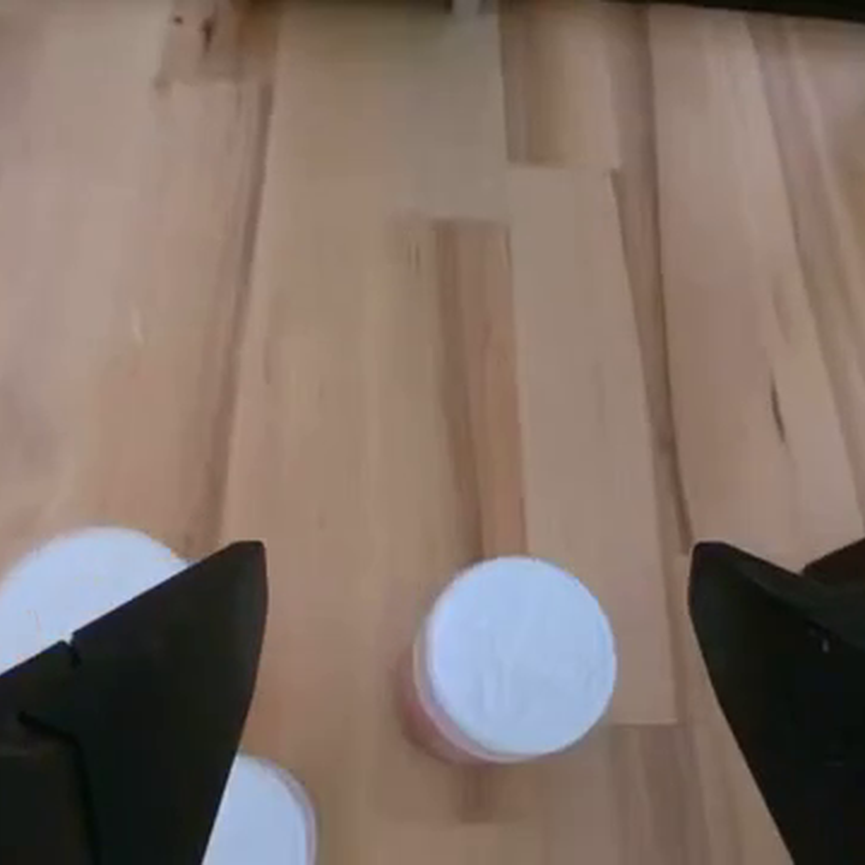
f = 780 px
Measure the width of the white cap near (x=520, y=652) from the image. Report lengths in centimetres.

Probably around 4 cm.

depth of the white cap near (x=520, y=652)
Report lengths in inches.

The camera is 6 in from the white cap near (x=520, y=652).

